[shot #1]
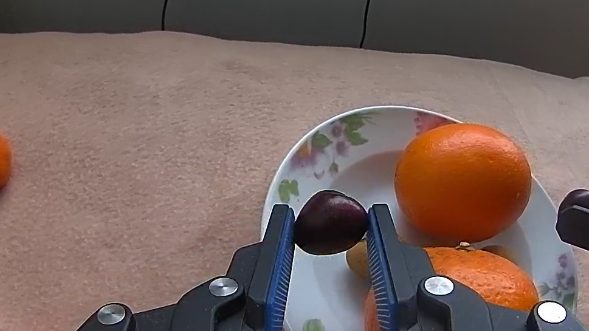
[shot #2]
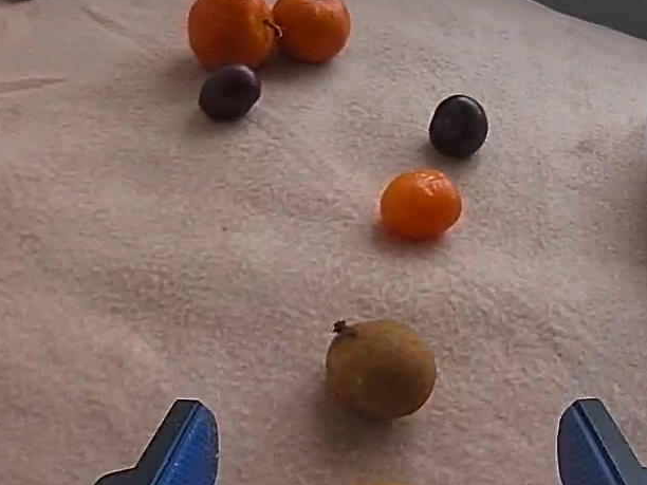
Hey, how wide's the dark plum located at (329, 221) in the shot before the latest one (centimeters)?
About 2.1 cm
